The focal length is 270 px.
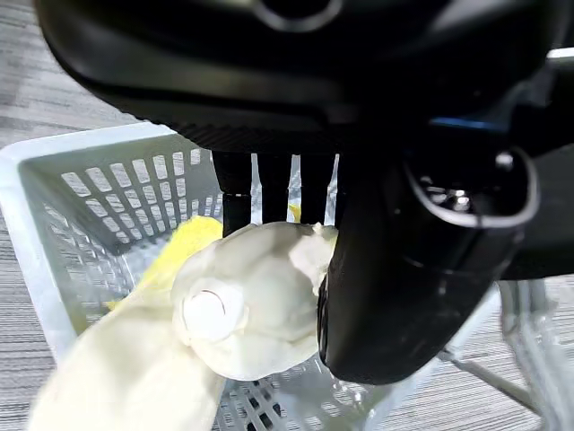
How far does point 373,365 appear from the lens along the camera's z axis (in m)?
0.07

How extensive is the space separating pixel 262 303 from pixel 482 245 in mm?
63

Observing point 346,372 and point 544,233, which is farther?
point 346,372

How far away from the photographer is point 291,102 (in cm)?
5.0

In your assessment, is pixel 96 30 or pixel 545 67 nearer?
pixel 96 30

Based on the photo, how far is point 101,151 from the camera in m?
0.20

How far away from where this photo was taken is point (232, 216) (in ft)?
0.45

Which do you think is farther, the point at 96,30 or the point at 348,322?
the point at 348,322

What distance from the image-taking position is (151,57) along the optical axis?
0.04m

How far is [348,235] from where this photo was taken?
0.06 meters

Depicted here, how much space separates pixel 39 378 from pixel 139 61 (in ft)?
2.16

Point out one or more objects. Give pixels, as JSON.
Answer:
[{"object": "pale yellow-leafed cabbage", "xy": [243, 304]}]

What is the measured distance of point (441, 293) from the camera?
2.08 inches

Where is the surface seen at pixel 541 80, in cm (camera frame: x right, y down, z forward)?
(5.8, -3.5, 6.5)

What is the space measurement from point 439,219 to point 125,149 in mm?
240

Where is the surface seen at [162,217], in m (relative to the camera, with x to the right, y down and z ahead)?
(-0.169, -0.011, 0.332)

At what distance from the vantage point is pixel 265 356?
0.309 ft

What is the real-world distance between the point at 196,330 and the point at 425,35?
0.329ft
